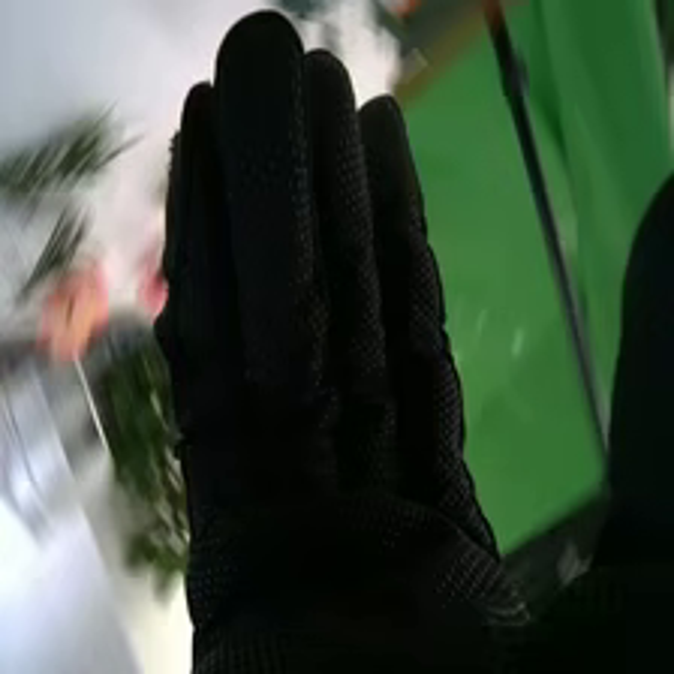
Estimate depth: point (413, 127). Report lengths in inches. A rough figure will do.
It's 51 in away.
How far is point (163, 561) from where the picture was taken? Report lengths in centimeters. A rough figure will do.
277 cm from the camera.
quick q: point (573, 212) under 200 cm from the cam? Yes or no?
yes
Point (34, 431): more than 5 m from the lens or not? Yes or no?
no
